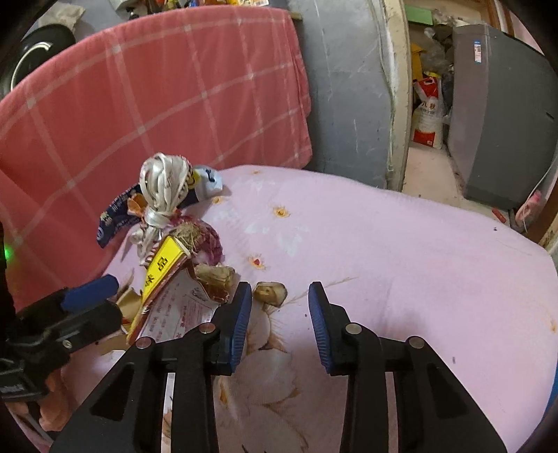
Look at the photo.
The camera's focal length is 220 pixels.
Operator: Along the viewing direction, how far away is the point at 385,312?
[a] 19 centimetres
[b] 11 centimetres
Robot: b
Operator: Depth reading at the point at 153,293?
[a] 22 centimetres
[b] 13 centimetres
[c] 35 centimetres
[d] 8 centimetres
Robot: d
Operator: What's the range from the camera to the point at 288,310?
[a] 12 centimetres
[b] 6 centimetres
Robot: a
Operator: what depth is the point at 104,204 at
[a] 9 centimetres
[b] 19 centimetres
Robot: b
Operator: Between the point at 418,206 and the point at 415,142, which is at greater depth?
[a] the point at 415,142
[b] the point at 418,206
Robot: a
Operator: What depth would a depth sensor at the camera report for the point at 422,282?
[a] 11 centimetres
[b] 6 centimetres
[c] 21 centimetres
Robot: a
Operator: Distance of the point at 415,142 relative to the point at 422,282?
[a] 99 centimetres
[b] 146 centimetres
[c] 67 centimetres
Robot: b
